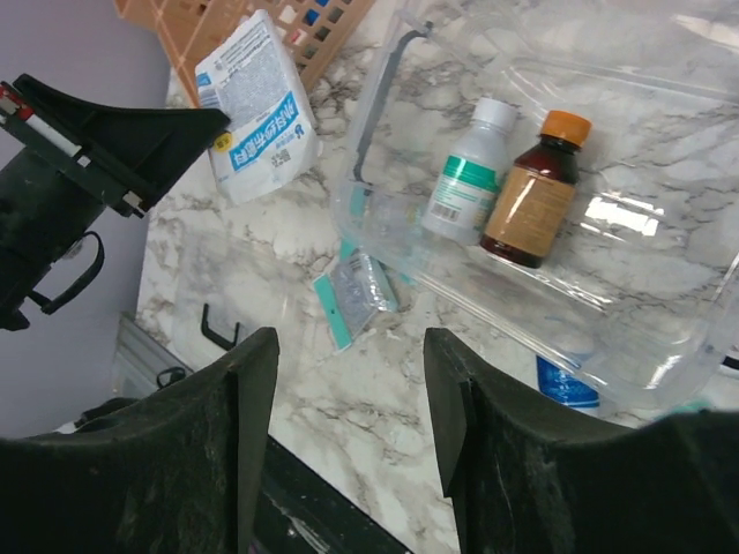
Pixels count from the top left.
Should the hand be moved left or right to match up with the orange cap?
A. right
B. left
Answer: A
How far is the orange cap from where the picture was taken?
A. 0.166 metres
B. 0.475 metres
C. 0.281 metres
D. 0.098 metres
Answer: C
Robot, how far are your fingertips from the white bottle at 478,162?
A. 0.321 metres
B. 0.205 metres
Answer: B
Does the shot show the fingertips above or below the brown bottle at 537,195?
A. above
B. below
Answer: B
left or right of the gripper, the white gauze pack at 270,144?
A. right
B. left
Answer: B
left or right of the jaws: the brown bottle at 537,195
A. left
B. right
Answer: B
